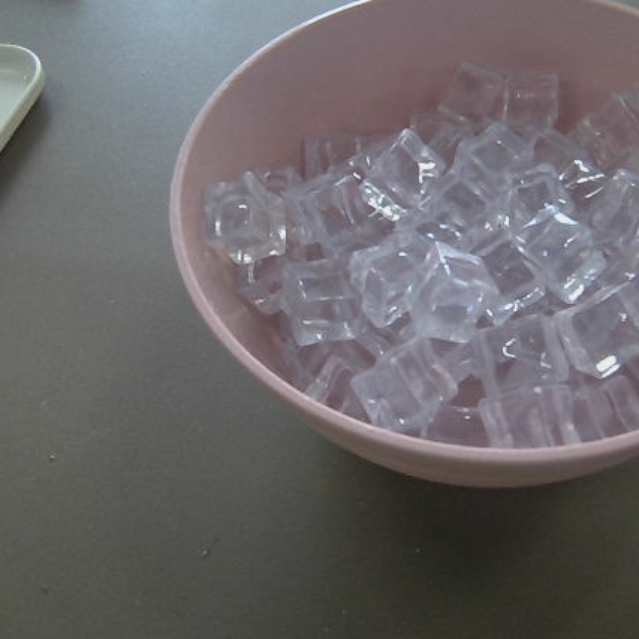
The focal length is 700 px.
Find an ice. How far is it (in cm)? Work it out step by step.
Position in the image: (246, 228)
Edge pixels: (243, 174), (247, 262)
Apparent size = sqrt((247 - 243)^2 + (262 - 174)^2) = 88 px
Physical size ≈ 3.1 cm
Distance from the camera = focal length * physical size / apparent size = 700 * 3.1 / 88 = 24.7 cm
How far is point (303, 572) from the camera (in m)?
0.246
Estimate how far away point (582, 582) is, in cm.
24.1
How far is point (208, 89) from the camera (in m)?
0.402
